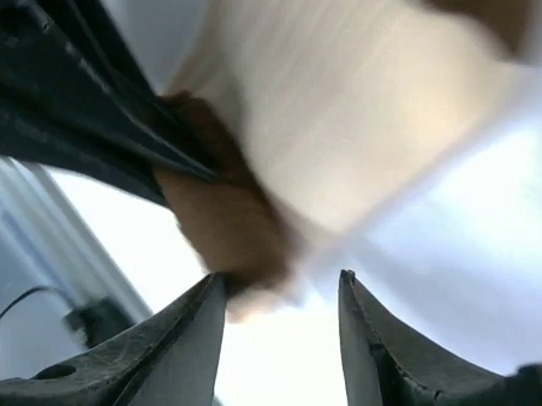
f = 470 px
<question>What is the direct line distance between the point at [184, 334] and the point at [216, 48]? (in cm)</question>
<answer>10.8</answer>
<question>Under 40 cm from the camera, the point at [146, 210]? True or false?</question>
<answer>True</answer>
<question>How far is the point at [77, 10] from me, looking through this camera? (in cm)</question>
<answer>13.8</answer>
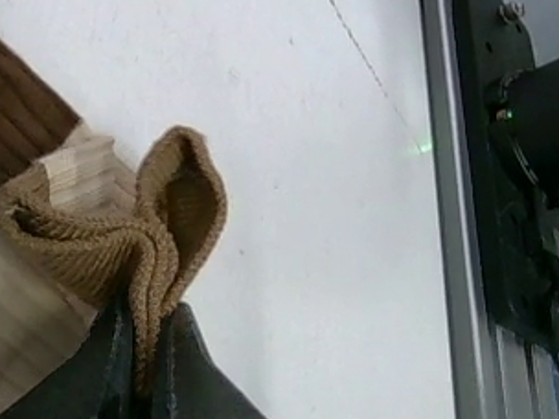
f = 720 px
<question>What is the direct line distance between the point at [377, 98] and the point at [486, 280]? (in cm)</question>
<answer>8.9</answer>
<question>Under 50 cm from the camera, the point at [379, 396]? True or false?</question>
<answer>True</answer>
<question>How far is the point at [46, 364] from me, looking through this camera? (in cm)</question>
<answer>14.8</answer>
